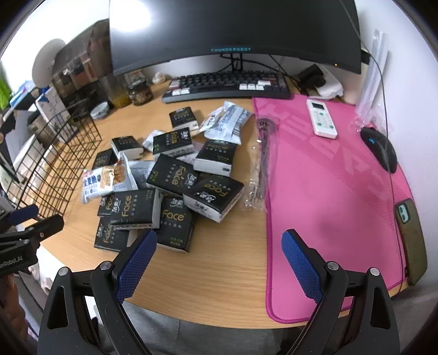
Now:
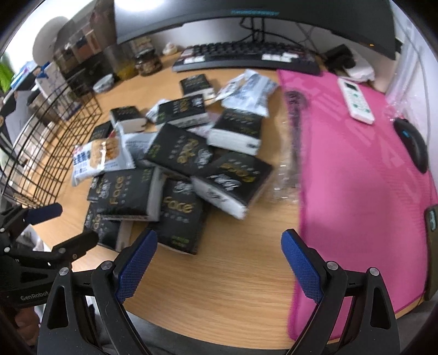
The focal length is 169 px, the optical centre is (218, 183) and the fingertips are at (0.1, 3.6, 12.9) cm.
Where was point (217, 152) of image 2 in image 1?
[201, 175]
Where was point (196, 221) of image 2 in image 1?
[188, 227]
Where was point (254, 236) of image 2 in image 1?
[231, 236]
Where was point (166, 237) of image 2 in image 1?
[165, 240]
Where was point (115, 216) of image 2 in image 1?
[125, 225]
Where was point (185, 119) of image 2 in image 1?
[176, 150]
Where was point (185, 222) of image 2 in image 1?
[179, 228]
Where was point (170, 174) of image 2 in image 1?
[166, 193]
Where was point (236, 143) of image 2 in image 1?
[215, 168]
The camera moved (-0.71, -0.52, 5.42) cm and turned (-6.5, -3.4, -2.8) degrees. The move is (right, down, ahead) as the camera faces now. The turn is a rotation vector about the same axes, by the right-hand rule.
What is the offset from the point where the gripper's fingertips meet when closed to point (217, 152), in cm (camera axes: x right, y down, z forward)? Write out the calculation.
Same point in image 1: (201, 175)
Lens distortion: small
Without the rotation = (201, 175) rotated by (6.5, 3.4, 2.8) degrees = (212, 155)
Shift in x = 212 − 217 = -5 px, too small to triangulate
Depth ≈ 16.6 cm
Right of the camera = (x − centre x) × depth ÷ focal length = (217 − 218) × 16.6 ÷ 169 = -0.1 cm
Down from the camera = (y − centre y) × depth ÷ focal length = (152 − 183) × 16.6 ÷ 169 = -3.0 cm
Offset = (right, down, depth) − fingertips = (-0.1, -3.0, 16.6) − (0.1, 3.6, 12.9) = (-0.2, -6.6, 3.7) cm
Between the fingers? no
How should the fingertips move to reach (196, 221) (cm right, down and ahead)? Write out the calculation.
Same point in image 1: (188, 227)
Lens distortion: small
Without the rotation = (188, 227) rotated by (6.5, 3.4, 2.8) degrees = (197, 206)
Shift in y = 206 − 221 = -15 px
Pixels from centre = 206 − 183 = 23 px
Depth = (focal length × move down − pixels from centre × move ahead) ÷ shift = (169 × (-0.52) − 23 × 5.42) ÷ (-15) = (-87.88 − 124.66) ÷ (-15) = -212.54 ÷ (-15) = 14.2 cm
Right of the camera = (x − centre x) × depth ÷ focal length = (196 − 218) × 14.2 ÷ 169 = -1.8 cm
Down from the camera = (y − centre y) × depth ÷ focal length = (221 − 183) × 14.2 ÷ 169 = 3.2 cm
Offset = (right, down, depth) − fingertips = (-1.8, 3.2, 14.2) − (0.1, 3.6, 12.9) = (-1.9, -0.4, 1.3) cm
Between the fingers? maybe
